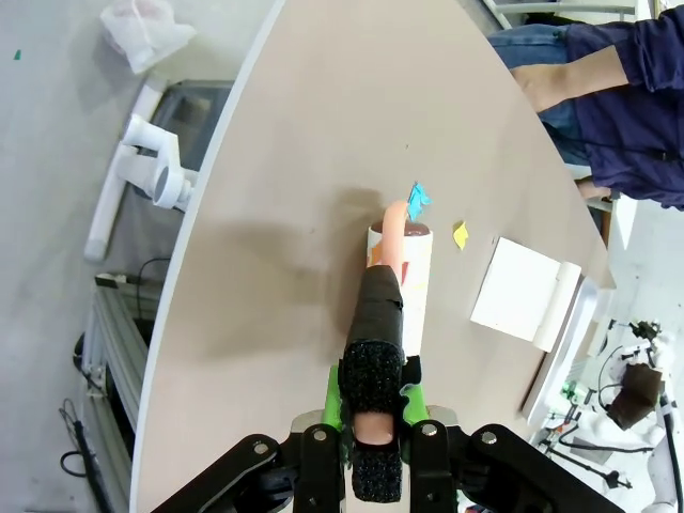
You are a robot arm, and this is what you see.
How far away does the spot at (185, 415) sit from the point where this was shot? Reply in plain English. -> Estimated at 8.6 inches.
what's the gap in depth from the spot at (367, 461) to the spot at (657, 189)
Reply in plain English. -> About 17.1 inches.
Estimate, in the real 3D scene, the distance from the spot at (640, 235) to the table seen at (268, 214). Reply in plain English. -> Best guess: 164.0 inches.
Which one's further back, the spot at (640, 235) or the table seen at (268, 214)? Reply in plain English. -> The spot at (640, 235) is deeper.
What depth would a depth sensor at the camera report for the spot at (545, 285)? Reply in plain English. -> Roughly 16.3 inches.
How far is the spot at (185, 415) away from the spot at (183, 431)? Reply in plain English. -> It comes to 0.5 inches.
